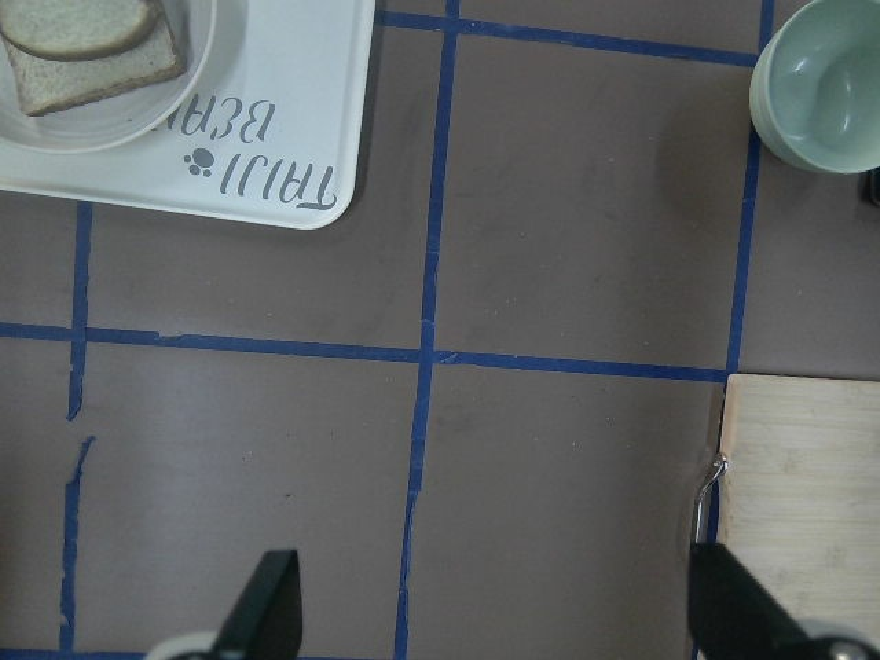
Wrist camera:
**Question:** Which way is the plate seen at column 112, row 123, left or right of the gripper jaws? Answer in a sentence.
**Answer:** Relative to the end effector, the plate seen at column 112, row 123 falls on the left.

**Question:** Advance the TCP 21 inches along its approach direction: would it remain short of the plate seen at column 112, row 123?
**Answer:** No.

